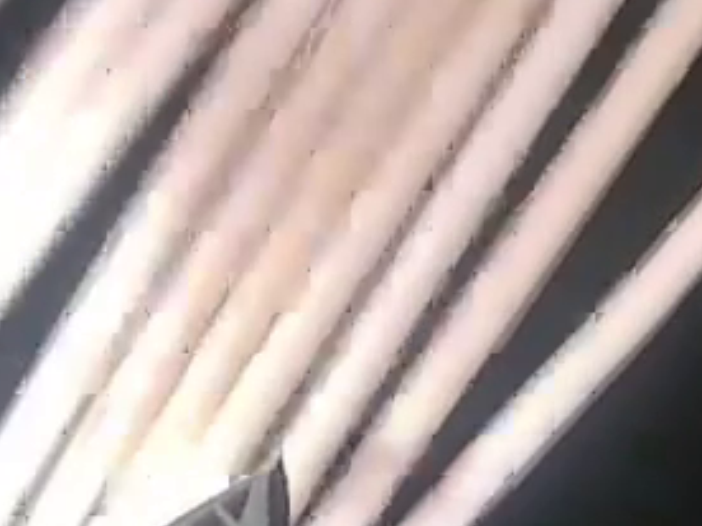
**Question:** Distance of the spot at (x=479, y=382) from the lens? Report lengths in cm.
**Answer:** 14.1 cm.

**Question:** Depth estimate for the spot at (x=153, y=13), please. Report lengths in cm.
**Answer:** 14.0 cm.

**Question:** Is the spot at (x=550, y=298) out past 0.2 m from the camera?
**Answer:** No.

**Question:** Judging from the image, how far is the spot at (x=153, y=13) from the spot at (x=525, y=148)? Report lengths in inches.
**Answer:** 1.8 in.

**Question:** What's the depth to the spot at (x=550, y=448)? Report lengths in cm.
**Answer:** 14.1 cm.

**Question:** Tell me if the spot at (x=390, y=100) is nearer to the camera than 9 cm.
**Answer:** No.

